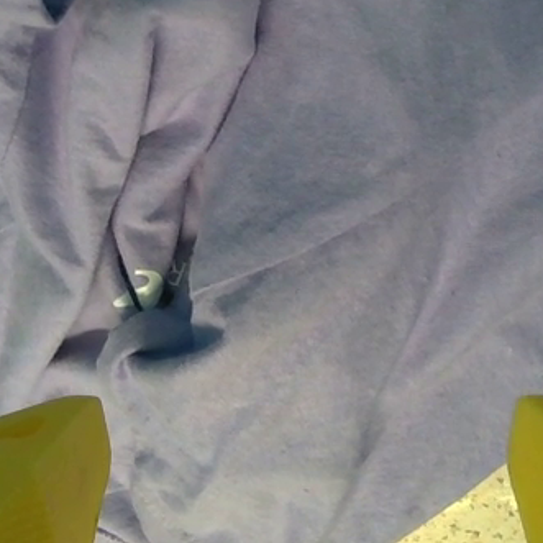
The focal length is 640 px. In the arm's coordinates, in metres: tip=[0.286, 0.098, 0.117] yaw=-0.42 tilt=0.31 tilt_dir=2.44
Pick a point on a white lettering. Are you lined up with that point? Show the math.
White lettering: pixel (145, 289)
Where the gripper would land: (410, 178)
Error right in the image ≈ -0.087 m
Error up in the image ≈ -0.045 m
Image right, in the arm's axes = (cos(yaw), sin(yaw)) = (cos(-0.42), sin(-0.42)) = (0.913, -0.408)
Image up, in the arm's axes = (-sin(yaw), cos(yaw)) = (0.408, 0.913)
Move = error right × image right + error up × image up = -0.087 × (0.913, -0.408) + (-0.045) × (0.408, 0.913) = (-0.098, -0.006) m
Goal = tip + move = (0.286, 0.098) + (-0.098, -0.006) = (0.188, 0.092) m
Distance to move = √((-0.098)² + (-0.006)²) = 0.098 m
Lined up (within 0.02 m)? 0.098 ≥ 0.02, so no
